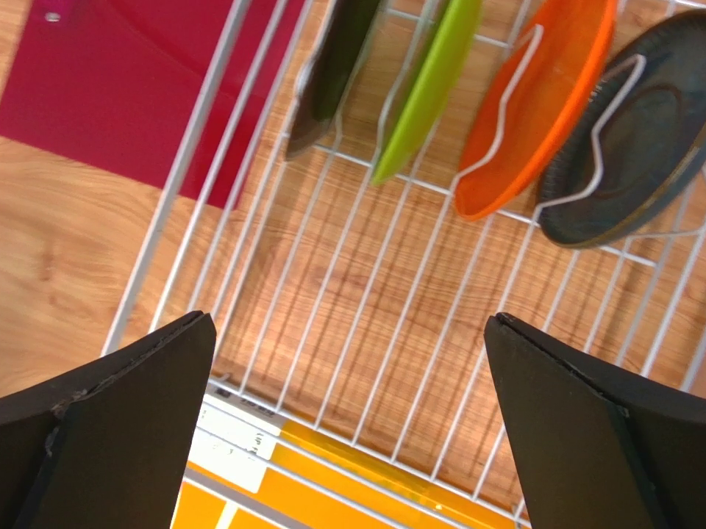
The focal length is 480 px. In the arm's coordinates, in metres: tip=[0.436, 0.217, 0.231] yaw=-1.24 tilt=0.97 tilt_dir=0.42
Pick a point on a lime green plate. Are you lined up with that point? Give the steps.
Lime green plate: pixel (440, 63)
Where the gripper would land if lowered vertically: (388, 308)
Gap right in the picture: about 0.036 m
Gap up in the picture: about 0.120 m
Picture right, in the arm's axes = (cos(yaw), sin(yaw)) = (cos(-1.24), sin(-1.24)) = (0.325, -0.946)
Picture up, in the arm's axes = (-sin(yaw), cos(yaw)) = (0.946, 0.325)
Move = gap right * picture right + gap up * picture up = 0.036 * (0.325, -0.946) + 0.120 * (0.946, 0.325) = (0.125, 0.005) m
New position = tip + move = (0.436, 0.217) + (0.125, 0.005) = (0.561, 0.222) m
Length of the move = sqrt(0.125^2 + 0.005^2) = 0.125 m
Lined up (within 0.02 m)? 0.125 >= 0.02, so no
